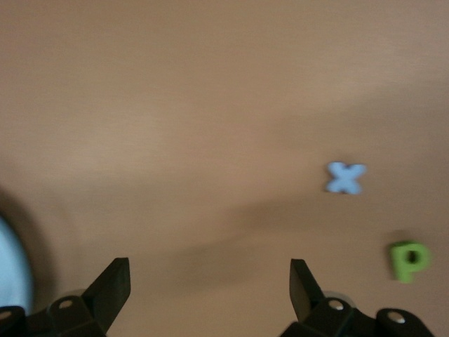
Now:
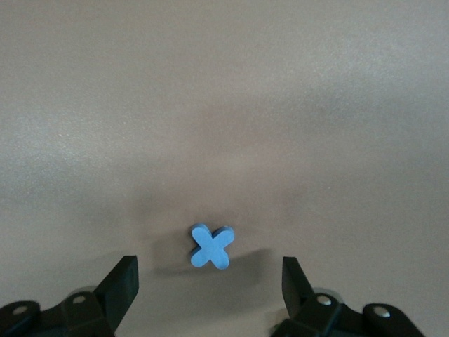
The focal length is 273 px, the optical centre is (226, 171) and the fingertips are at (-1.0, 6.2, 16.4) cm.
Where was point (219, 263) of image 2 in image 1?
[352, 189]
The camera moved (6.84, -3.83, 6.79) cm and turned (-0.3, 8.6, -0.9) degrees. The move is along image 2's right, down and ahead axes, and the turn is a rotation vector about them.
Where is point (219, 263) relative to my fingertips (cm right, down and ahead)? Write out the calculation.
Match in image 1: (352, 189)
Lens distortion: small
Corrected for the turn = (352, 189) rotated by (0.3, -8.6, 0.9) degrees = (305, 188)
Shift in x = 305 - 219 = 86 px
Pixels from centre = 305 - 226 = 79 px
Depth = (focal length * move right - pixels from centre * move ahead) / shift = (273 * 6.84 - 79 * 6.79) / 86 = (1867.32 - 536.41) / 86 = 1330.91 / 86 = 15.5 cm
Right of the camera = (x - centre x) * depth / focal length = (219 - 226) * 15.5 / 273 = -0.4 cm
Down from the camera = (y - centre y) * depth / focal length = (263 - 171) * 15.5 / 273 = 5.2 cm
Offset = (right, down, depth) - fingertips = (-0.4, 5.2, 15.5) - (-1.0, 6.2, 16.4) = (0.6, -1.0, -0.9) cm
Would the fingertips close on that exact spot? maybe
